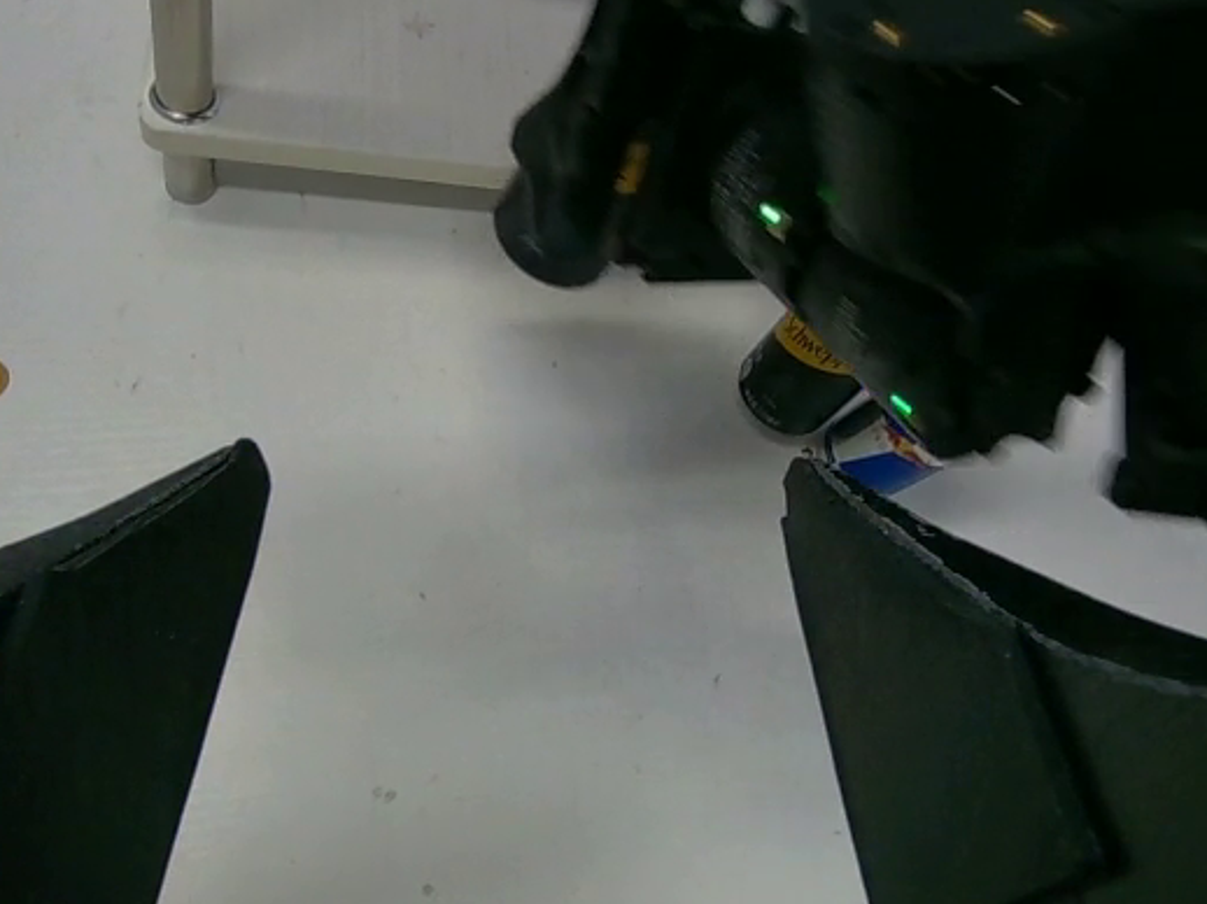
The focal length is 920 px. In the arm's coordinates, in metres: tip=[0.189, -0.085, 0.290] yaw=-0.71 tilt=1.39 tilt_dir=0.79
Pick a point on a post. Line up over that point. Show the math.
Post: at (171, 3)
Going straight down, the gripper lands at: (326, 703)
Gap right in the picture ≈ -0.108 m
Gap up in the picture ≈ 0.241 m
Picture right, in the arm's axes = (cos(yaw), sin(yaw)) = (cos(-0.71), sin(-0.71)) = (0.758, -0.652)
Picture up, in the arm's axes = (-sin(yaw), cos(yaw)) = (0.652, 0.758)
Move = gap right × picture right + gap up × picture up = -0.108 × (0.758, -0.652) + 0.241 × (0.652, 0.758) = (0.075, 0.253) m
Target = tip + move = (0.189, -0.085) + (0.075, 0.253) = (0.264, 0.168) m
Length of the move = √(0.075² + 0.253²) = 0.264 m
Already lined up (within 0.02 m)? 0.264 ≥ 0.02, so no
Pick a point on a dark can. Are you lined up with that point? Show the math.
Dark can: at (798, 383)
Going straight down, the gripper lands at: (326, 703)
Gap right in the picture ≈ 0.214 m
Gap up in the picture ≈ 0.163 m
Picture right, in the arm's axes = (cos(yaw), sin(yaw)) = (cos(-0.71), sin(-0.71)) = (0.758, -0.652)
Picture up, in the arm's axes = (-sin(yaw), cos(yaw)) = (0.652, 0.758)
Move = gap right × picture right + gap up × picture up = 0.214 × (0.758, -0.652) + 0.163 × (0.652, 0.758) = (0.268, -0.016) m
Target = tip + move = (0.189, -0.085) + (0.268, -0.016) = (0.457, -0.101) m
Length of the move = √(0.268² + (-0.016)²) = 0.268 m
Lined up (within 0.02 m)? 0.268 ≥ 0.02, so no
